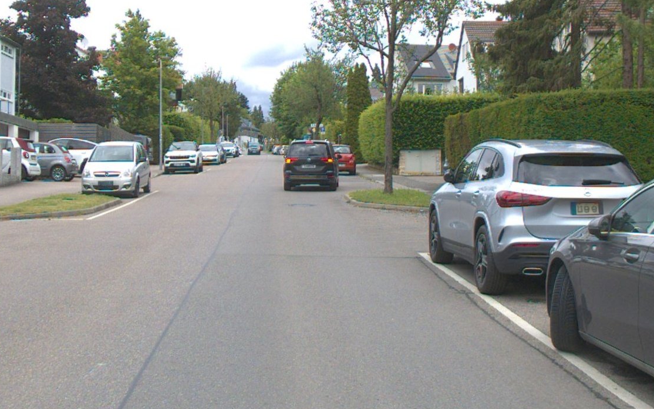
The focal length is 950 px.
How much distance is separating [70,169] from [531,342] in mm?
31719

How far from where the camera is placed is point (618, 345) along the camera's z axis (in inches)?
268

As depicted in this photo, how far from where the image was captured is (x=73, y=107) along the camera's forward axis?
6250 centimetres

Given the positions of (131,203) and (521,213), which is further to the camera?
(131,203)

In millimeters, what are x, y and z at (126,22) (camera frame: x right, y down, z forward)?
(-14781, -12804, 68629)

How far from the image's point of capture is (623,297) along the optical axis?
246 inches

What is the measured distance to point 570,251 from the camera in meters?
7.41

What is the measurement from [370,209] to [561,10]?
8.68m

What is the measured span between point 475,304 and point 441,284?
4.66 feet

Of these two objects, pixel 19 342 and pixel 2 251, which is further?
pixel 2 251

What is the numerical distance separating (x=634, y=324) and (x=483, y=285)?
434cm

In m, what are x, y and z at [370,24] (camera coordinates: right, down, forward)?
(1.07, -4.26, 23.49)

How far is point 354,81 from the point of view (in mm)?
75590

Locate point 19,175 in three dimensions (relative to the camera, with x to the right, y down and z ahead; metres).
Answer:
(-10.77, -0.94, 32.72)

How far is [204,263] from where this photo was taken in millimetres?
12234

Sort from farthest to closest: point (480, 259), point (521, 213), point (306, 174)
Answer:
point (306, 174) → point (480, 259) → point (521, 213)

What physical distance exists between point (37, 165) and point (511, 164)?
93.5ft

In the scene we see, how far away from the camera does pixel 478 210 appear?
9.96 m

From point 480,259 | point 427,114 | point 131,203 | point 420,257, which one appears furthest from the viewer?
point 427,114

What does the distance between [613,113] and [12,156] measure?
2210 centimetres

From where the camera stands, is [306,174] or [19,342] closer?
[19,342]

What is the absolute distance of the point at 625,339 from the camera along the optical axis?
6.48 m

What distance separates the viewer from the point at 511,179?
32.7ft
